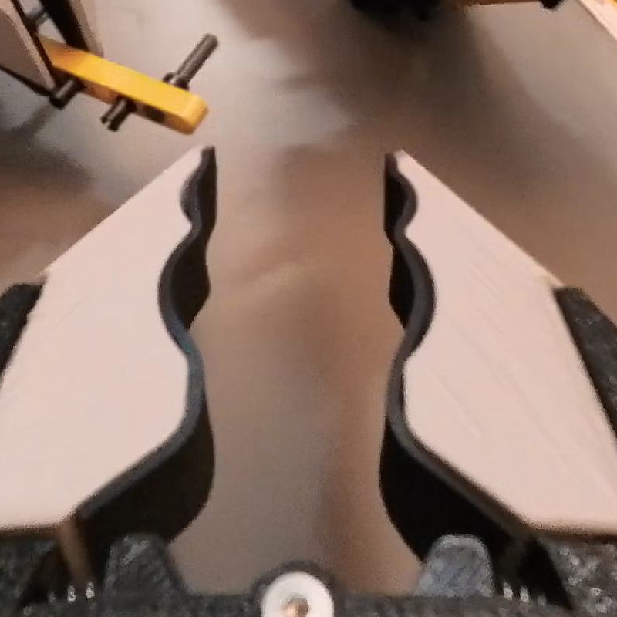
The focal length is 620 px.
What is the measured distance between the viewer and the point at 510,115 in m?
0.219

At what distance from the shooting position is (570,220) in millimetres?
211

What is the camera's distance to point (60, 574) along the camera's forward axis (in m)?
0.066

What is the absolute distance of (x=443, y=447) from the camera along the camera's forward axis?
7.3 cm

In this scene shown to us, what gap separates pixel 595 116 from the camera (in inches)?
8.95
